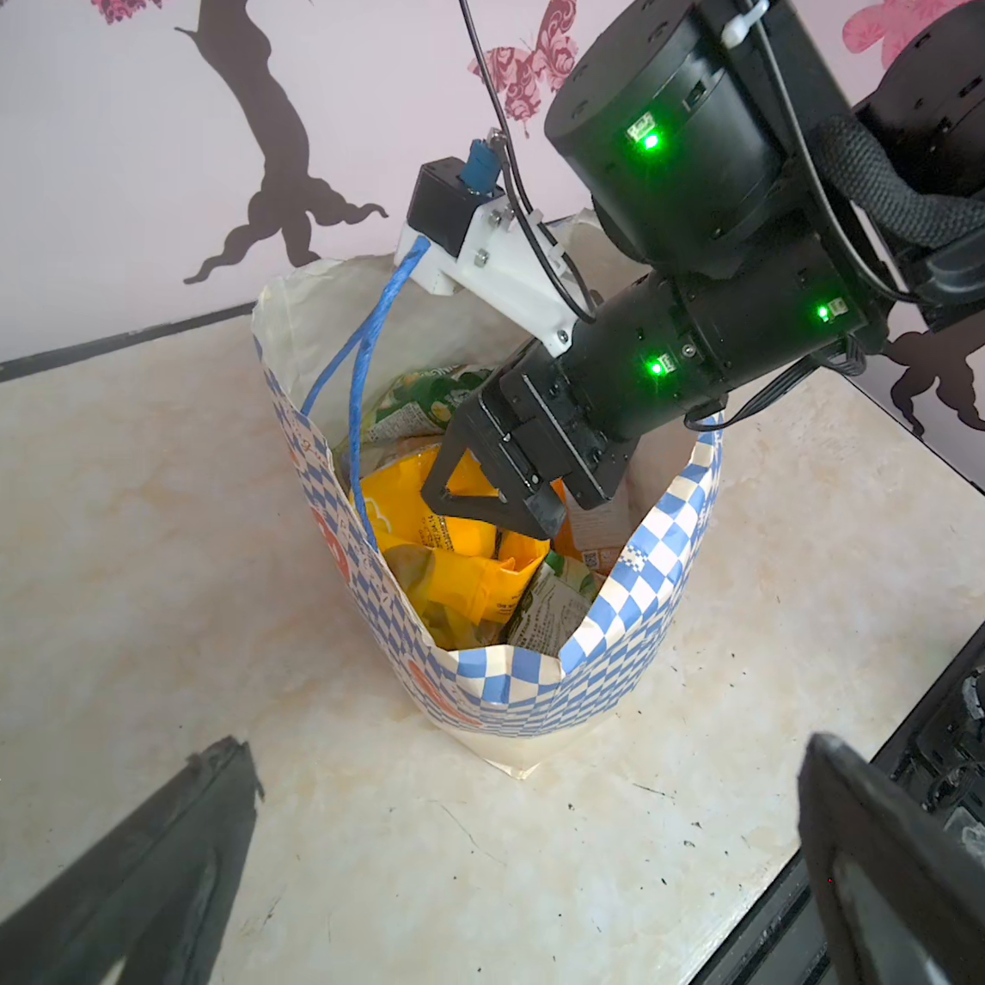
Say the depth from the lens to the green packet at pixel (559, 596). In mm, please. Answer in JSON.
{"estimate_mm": 307}
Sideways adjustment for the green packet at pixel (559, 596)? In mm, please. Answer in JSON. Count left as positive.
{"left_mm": -23}
